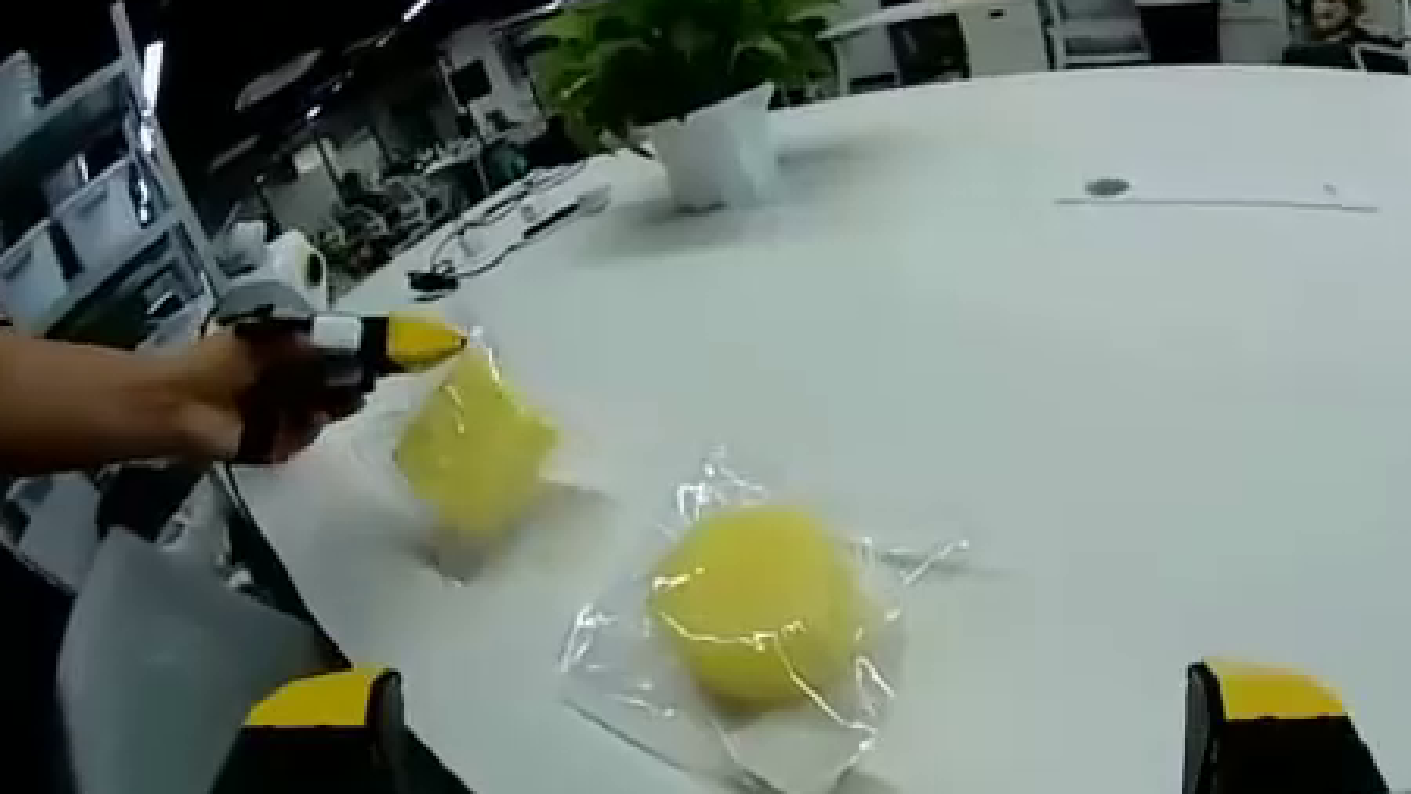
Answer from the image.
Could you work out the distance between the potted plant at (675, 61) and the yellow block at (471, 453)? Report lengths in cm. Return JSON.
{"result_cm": 51.0}
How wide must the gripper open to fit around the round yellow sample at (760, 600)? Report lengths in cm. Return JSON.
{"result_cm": 7.1}
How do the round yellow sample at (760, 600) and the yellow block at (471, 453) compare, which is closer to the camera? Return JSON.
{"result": "round yellow sample"}
